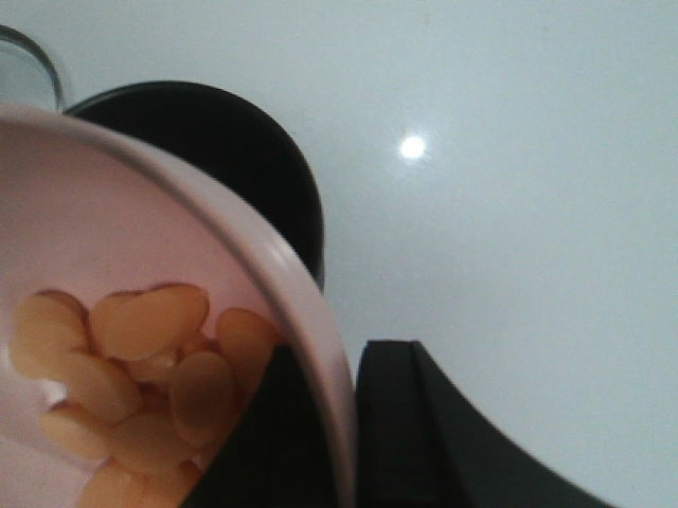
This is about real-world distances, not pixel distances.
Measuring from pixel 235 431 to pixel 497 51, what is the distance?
35.1 cm

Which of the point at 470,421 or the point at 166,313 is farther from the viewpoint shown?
the point at 166,313

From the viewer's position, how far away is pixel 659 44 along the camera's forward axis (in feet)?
1.187

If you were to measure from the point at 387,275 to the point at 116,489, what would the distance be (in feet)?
0.674

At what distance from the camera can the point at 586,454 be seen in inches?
11.20

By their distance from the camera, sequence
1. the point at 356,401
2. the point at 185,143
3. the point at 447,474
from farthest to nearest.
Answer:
1. the point at 185,143
2. the point at 356,401
3. the point at 447,474

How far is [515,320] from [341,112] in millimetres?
178

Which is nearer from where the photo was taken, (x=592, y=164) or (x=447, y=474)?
(x=447, y=474)

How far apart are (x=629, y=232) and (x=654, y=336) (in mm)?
64

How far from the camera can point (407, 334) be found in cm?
30.9

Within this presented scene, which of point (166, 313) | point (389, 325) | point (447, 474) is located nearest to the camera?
point (447, 474)

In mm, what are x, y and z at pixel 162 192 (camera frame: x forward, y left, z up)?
(110, 38, 11)

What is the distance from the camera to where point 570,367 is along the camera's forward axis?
0.299 m

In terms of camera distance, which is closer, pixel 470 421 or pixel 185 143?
pixel 470 421

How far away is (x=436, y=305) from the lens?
0.314 meters

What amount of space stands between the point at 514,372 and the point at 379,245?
4.27 inches

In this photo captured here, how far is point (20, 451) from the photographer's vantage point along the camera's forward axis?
0.148 meters

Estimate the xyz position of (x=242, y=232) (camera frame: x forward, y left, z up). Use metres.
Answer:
(0.093, 0.018, 0.002)

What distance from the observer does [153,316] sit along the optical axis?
0.141 metres

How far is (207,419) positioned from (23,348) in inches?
2.21

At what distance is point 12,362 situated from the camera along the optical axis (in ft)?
0.488

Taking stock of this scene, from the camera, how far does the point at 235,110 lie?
0.272 metres

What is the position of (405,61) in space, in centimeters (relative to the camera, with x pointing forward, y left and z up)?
(36.9, -4.4, 12.9)
